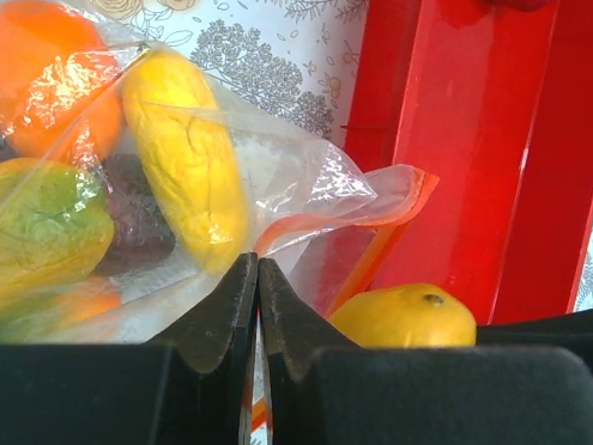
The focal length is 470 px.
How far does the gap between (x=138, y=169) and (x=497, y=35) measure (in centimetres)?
39.6

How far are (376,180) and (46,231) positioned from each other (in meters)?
0.146

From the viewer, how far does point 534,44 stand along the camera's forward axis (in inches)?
19.87

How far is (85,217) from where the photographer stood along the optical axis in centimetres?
20.5

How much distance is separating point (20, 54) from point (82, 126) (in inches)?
1.59

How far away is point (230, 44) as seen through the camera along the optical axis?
0.320 metres

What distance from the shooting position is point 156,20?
289mm

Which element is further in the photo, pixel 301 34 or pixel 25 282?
pixel 301 34

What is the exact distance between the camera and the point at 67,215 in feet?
0.655

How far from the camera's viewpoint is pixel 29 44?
0.659ft

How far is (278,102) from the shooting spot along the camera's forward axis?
349 mm

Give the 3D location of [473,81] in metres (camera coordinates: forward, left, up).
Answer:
(0.461, -0.170, 0.136)

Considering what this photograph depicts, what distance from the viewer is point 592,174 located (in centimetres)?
48.3

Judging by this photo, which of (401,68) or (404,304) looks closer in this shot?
(404,304)

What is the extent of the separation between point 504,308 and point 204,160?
431mm

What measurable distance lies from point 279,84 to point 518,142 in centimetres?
30.5

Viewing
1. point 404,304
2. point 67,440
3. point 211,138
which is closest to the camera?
point 67,440

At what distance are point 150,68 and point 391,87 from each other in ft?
0.598

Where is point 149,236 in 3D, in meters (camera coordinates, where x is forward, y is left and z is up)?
(0.259, 0.083, -0.008)

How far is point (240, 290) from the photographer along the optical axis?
0.109 m

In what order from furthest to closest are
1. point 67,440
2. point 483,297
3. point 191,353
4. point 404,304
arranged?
point 483,297 > point 404,304 > point 191,353 > point 67,440

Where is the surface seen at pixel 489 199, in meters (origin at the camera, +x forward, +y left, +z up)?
(0.510, -0.203, 0.025)

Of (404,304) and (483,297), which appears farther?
(483,297)
